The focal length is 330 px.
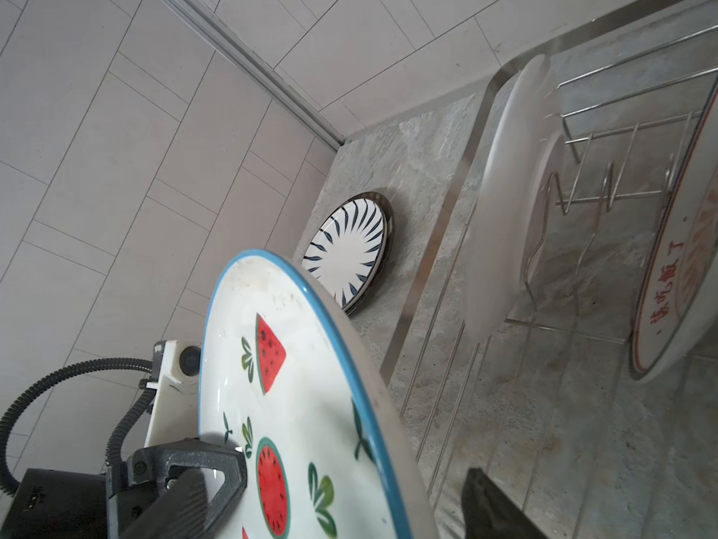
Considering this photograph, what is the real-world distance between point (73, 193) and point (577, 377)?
75.0 cm

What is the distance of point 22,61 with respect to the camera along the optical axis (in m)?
0.501

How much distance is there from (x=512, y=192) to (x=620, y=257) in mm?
159

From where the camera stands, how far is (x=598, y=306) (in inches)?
11.28

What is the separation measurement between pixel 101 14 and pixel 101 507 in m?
0.708

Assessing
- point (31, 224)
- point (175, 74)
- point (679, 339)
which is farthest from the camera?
point (175, 74)

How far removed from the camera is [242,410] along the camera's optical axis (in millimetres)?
173

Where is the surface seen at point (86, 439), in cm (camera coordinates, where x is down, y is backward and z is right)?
(30.2, -56.3, -52.2)

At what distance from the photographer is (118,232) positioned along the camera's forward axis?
0.585m

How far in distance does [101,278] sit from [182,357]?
0.473 m

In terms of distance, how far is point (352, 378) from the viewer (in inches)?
2.79

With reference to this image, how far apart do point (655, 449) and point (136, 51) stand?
839mm

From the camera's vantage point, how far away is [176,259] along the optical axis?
25.43 inches

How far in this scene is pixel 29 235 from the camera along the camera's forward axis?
20.11 inches

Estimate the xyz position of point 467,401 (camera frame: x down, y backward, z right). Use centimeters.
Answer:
(12.0, -32.3, 10.2)

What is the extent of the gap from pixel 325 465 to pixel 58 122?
0.713 metres

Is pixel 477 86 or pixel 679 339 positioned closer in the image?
pixel 679 339

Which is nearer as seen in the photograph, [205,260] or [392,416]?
[392,416]

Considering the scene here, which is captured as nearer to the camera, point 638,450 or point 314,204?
point 638,450

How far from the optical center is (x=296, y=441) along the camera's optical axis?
0.401 ft

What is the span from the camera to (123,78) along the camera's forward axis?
0.581 metres

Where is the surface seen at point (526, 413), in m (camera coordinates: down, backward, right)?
(0.114, -0.286, 0.138)

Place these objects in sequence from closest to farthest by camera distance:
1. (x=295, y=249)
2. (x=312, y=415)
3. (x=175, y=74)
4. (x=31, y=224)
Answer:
(x=312, y=415) → (x=31, y=224) → (x=175, y=74) → (x=295, y=249)
